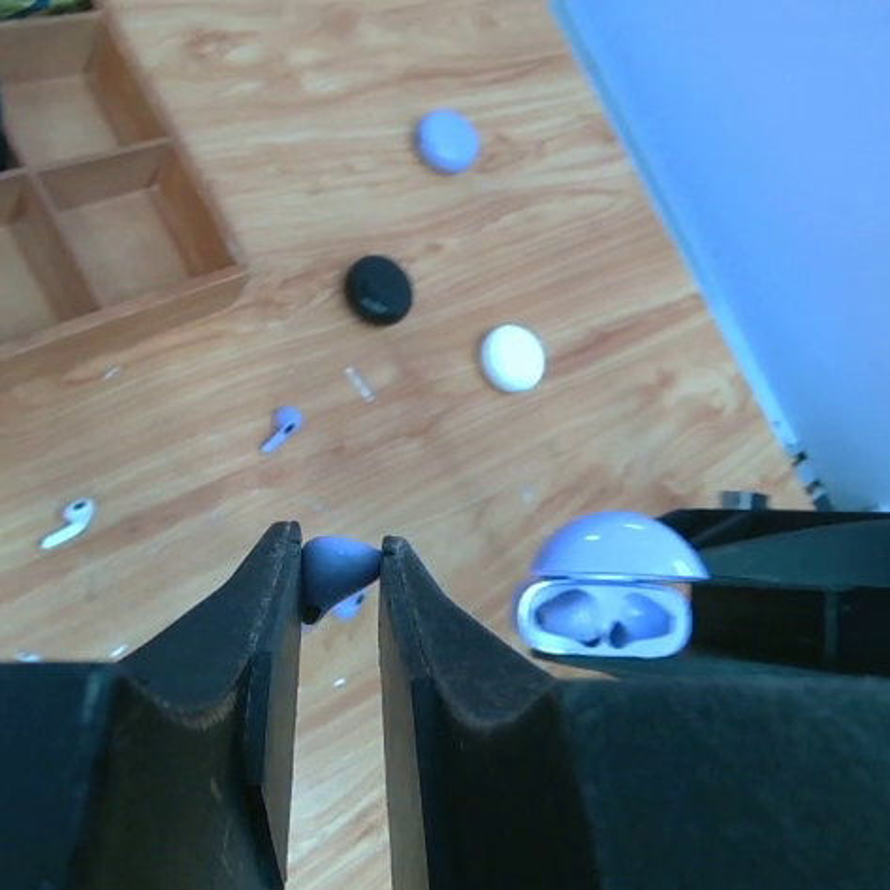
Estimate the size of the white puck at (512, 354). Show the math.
Physical size ≈ 4.9 cm
Edges: (512, 324), (512, 392)
Size in the image = 392 - 324 = 68 px
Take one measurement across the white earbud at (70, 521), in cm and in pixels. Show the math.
Physical size ≈ 3.5 cm
Edges: (43, 549), (92, 500)
Size in the image = sqrt((92 - 43)^2 + (549 - 500)^2) = 69 px
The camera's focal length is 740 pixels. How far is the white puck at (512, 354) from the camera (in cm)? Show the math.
Distance = focal length * physical size / size in the image = 740 * 4.9 / 68 = 53.3 cm
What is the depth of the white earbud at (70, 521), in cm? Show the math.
Distance = focal length * physical size / size in the image = 740 * 3.5 / 69 = 37.5 cm
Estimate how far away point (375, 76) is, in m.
0.562
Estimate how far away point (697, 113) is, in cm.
70.5
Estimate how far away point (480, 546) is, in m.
0.489
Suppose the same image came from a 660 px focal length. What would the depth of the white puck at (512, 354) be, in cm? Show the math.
Distance = focal length * physical size / size in the image = 660 * 4.9 / 68 = 47.6 cm
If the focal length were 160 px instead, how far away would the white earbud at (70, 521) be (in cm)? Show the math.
Distance = focal length * physical size / size in the image = 160 * 3.5 / 69 = 8.1 cm
